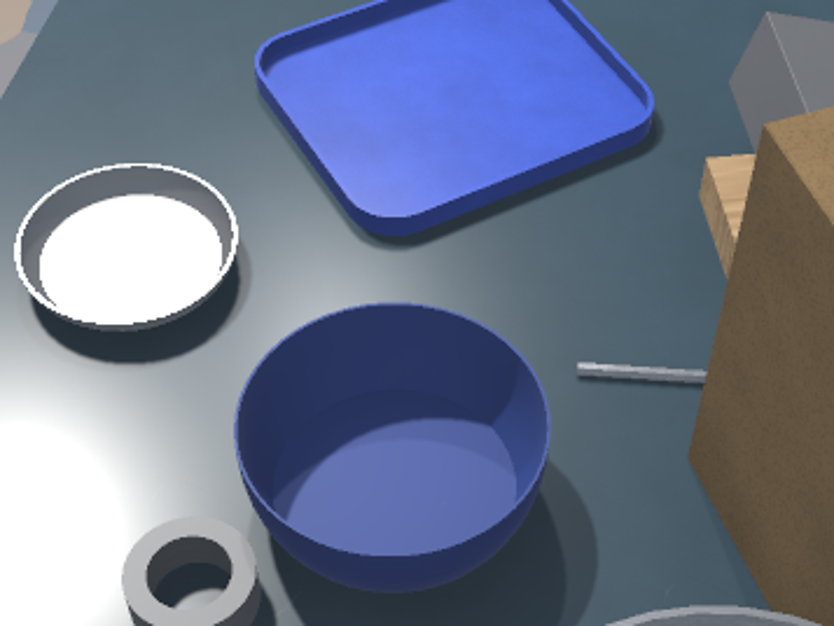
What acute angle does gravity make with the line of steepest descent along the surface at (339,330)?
about 4 degrees
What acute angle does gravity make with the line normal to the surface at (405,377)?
about 62 degrees
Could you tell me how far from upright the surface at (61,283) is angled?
about 90 degrees
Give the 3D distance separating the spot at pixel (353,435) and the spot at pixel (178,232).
about 13.9 cm
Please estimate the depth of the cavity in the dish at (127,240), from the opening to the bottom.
about 1.2 cm
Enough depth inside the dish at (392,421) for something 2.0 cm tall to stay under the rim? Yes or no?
yes
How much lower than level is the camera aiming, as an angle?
about 49 degrees
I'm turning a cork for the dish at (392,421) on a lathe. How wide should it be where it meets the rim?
about 11.8 cm
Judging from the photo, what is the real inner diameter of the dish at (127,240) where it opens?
about 9.2 cm
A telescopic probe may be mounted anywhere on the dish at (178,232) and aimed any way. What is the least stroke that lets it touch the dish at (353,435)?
about 6.4 cm
